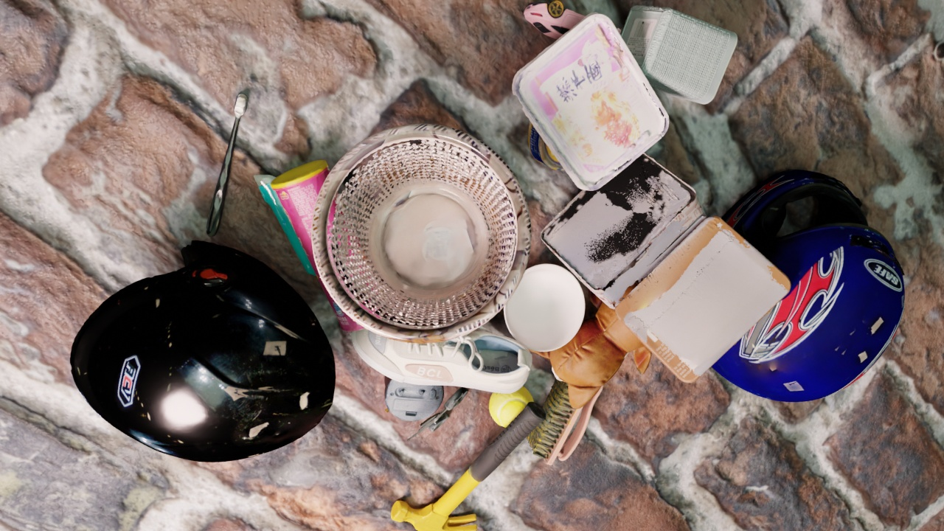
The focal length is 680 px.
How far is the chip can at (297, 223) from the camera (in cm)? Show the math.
Edges: (305, 163), (346, 331)
Actual size across the line of sight ~ 21.7 cm
Size in the image = sqrt((346 - 305)**2 + (331 - 163)**2) = 173 px
Distance = focal length * actual size / size in the image = 680 * 21.7 / 173 = 85.3 cm
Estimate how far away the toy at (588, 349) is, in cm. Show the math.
Edges: (569, 401), (644, 344)
Actual size across the line of sight ~ 13.2 cm
Size in the image = sqrt((644 - 569)**2 + (401 - 344)**2) = 94 px
Distance = focal length * actual size / size in the image = 680 * 13.2 / 94 = 95.5 cm
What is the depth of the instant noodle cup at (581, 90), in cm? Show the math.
Edges: (552, 44), (632, 161)
Actual size across the line of sight ~ 16.9 cm
Size in the image = sqrt((632 - 552)**2 + (161 - 44)**2) = 142 px
Distance = focal length * actual size / size in the image = 680 * 16.9 / 142 = 80.9 cm
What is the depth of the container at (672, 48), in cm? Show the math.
Edges: (621, 32), (725, 72)
Actual size across the line of sight ~ 13.6 cm
Size in the image = sqrt((725 - 621)**2 + (72 - 32)**2) = 111 px
Distance = focal length * actual size / size in the image = 680 * 13.6 / 111 = 83.3 cm
